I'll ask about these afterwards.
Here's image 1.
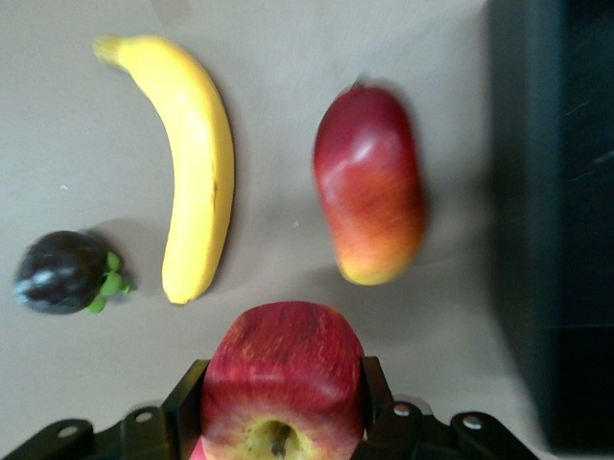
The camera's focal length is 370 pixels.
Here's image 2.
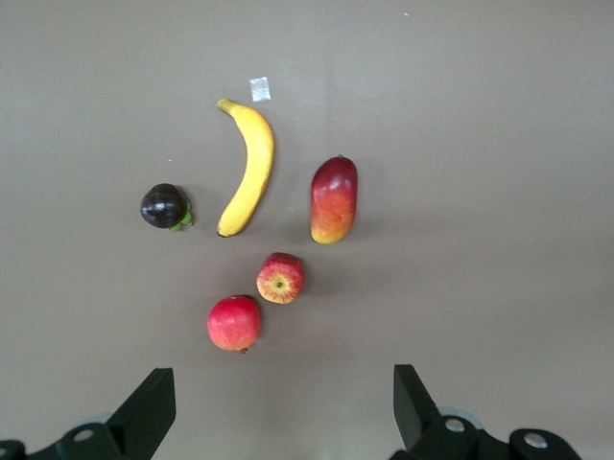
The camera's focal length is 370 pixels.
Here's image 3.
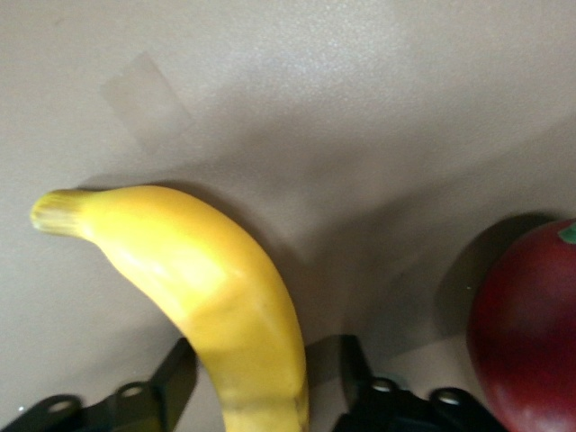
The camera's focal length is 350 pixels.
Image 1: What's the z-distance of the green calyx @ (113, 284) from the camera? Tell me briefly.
Around 28.9 centimetres.
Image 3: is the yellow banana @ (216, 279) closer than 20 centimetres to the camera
Yes.
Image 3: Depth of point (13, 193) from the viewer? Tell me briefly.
13.8 centimetres or so.
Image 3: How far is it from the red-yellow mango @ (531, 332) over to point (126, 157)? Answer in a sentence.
It comes to 14.6 centimetres.
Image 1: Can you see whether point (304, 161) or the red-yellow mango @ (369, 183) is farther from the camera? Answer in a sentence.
Point (304, 161) lies farther out.
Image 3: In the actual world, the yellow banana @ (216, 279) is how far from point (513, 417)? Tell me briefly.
approx 10.1 centimetres
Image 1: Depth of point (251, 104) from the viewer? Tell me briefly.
About 25.3 centimetres.
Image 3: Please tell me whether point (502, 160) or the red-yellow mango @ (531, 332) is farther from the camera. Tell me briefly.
Probably point (502, 160).
